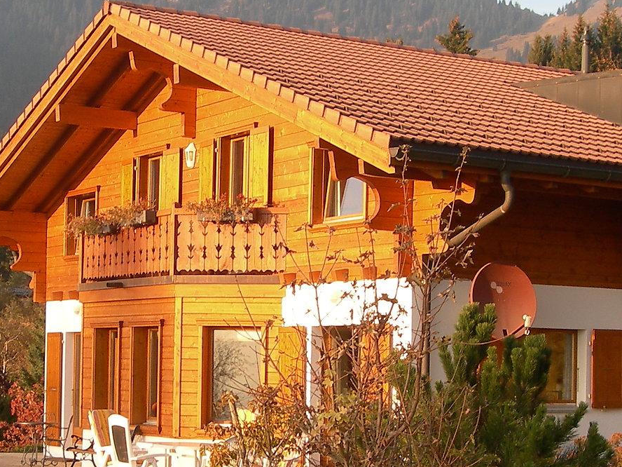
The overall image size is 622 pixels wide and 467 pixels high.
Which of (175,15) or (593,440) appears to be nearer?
(593,440)

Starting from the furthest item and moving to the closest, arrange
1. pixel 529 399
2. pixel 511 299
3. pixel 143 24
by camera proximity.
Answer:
pixel 143 24 → pixel 511 299 → pixel 529 399

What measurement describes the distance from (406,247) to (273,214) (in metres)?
9.45

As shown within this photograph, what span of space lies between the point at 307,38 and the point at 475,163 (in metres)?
6.61

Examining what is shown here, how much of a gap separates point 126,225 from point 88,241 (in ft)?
3.92

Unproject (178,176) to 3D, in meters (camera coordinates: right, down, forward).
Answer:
(-1.88, -0.81, 17.36)

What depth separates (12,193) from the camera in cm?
2091

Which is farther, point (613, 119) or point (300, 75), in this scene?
point (613, 119)

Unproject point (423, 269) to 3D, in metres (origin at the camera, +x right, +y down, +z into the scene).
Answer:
(0.48, 0.15, 5.14)

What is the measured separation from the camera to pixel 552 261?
548 inches

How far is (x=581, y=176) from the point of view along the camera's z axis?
1302 cm

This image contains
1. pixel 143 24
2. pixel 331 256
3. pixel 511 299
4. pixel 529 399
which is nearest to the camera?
pixel 331 256

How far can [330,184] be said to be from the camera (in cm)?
1463

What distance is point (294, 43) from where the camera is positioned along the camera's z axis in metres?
17.3

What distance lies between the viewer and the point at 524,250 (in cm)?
1365

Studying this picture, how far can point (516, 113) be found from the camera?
15304 mm

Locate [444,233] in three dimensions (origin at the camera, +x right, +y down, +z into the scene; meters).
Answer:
(0.83, 0.00, 7.54)

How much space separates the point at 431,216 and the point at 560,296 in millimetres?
2448

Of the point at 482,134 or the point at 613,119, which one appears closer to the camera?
the point at 482,134

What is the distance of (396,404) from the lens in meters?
4.88

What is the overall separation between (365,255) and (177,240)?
10747 millimetres

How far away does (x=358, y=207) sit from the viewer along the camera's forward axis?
14.3m

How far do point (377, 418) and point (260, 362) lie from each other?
9.45m
